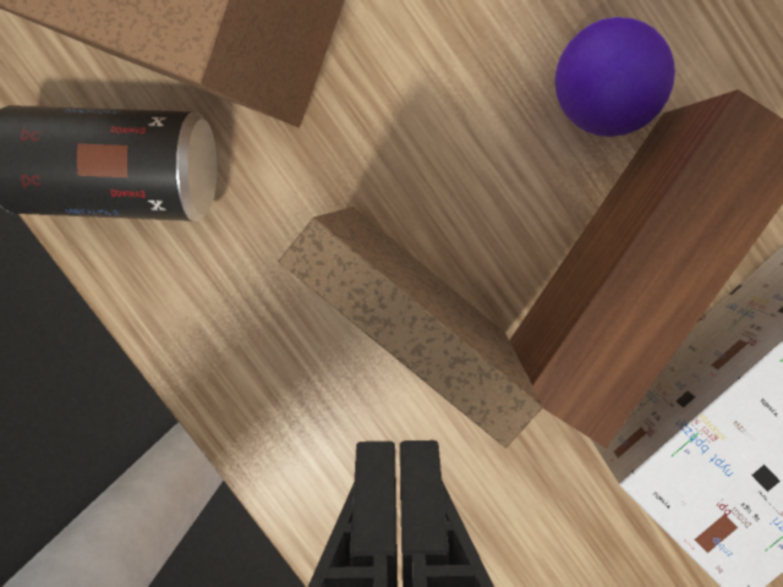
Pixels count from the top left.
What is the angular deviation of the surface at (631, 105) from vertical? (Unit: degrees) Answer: 54
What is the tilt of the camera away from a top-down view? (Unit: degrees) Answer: 9
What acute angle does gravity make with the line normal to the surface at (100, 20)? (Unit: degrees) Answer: 0
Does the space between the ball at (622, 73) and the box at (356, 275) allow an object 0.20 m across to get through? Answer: no
